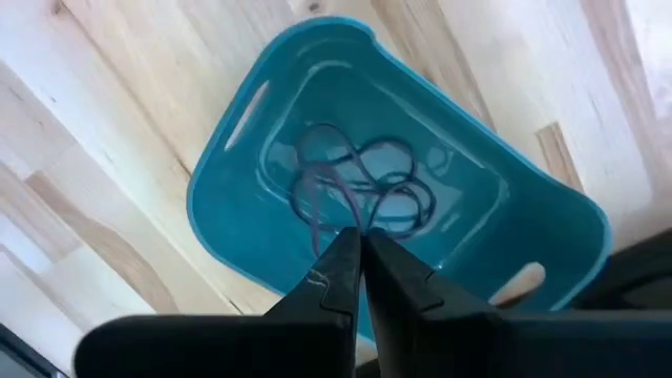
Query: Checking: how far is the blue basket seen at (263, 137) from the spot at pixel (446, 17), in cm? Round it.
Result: 10
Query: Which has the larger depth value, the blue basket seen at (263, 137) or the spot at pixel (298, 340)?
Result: blue basket seen at (263, 137)
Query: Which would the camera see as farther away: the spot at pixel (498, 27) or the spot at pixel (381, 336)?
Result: spot at pixel (498, 27)
